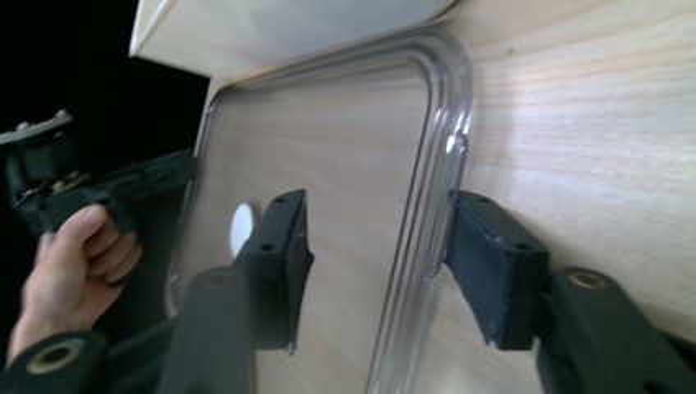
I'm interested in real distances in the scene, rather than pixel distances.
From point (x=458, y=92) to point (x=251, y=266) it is 8.5 cm.
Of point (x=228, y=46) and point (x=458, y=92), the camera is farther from point (x=228, y=46).
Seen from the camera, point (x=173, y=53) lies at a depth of 24.3 cm.
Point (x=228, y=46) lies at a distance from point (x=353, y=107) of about 9.5 cm.
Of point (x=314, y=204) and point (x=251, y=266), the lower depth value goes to point (x=251, y=266).
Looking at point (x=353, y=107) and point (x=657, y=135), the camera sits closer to point (x=657, y=135).
